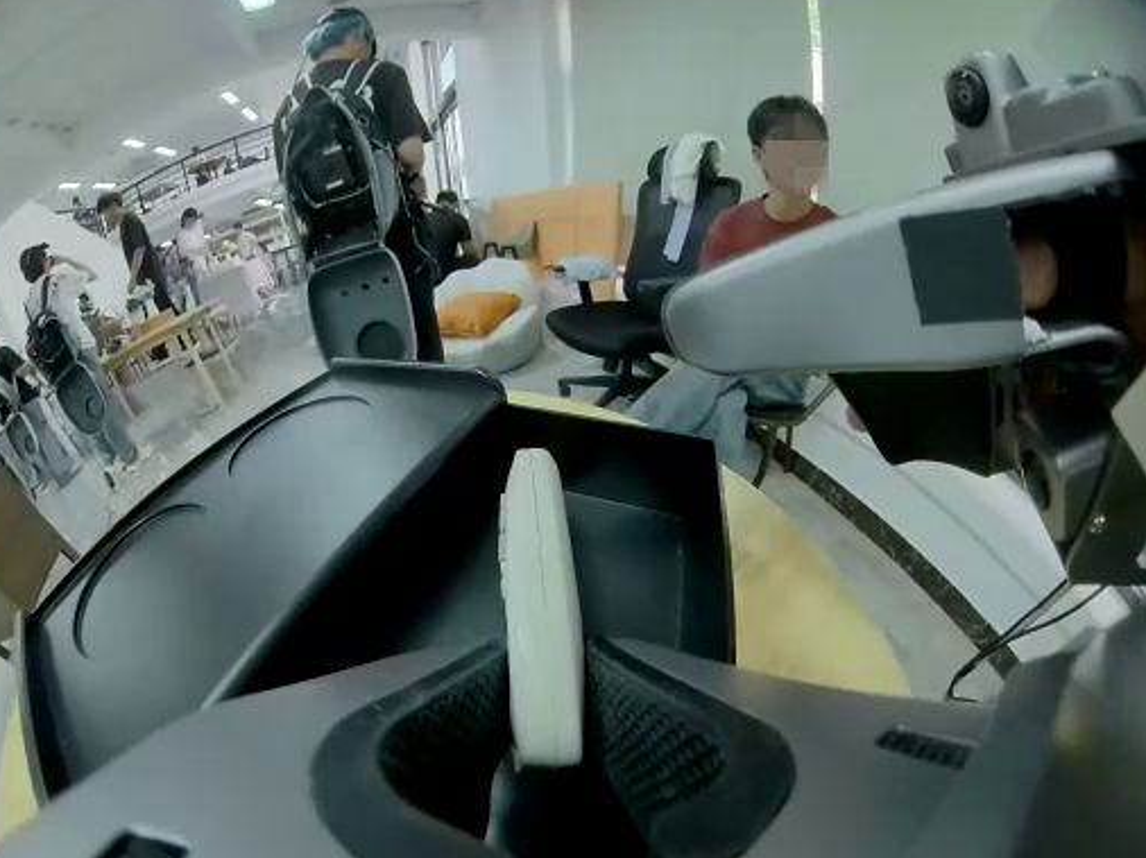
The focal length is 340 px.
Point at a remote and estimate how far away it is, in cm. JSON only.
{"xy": [542, 567], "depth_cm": 9.6}
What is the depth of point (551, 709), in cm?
7.5
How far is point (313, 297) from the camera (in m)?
0.84
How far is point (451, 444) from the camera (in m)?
0.16
